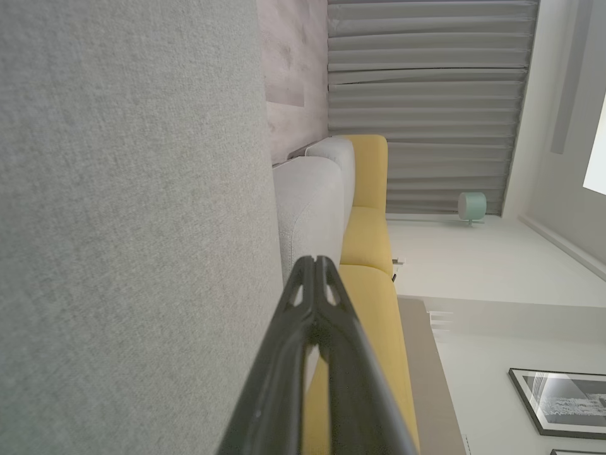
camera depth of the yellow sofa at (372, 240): 204.8 cm.
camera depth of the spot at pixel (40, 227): 10.6 cm.
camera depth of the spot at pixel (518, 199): 332.7 cm.
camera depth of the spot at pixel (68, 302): 11.6 cm.
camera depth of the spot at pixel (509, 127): 317.6 cm.
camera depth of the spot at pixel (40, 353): 10.6 cm.
